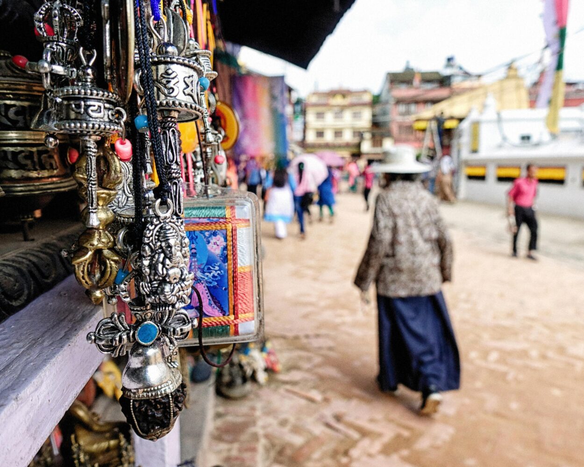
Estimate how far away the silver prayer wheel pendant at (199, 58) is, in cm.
79.0
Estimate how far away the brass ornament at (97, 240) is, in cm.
74.2
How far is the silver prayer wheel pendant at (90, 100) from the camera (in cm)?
60.9
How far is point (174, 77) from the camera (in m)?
0.661
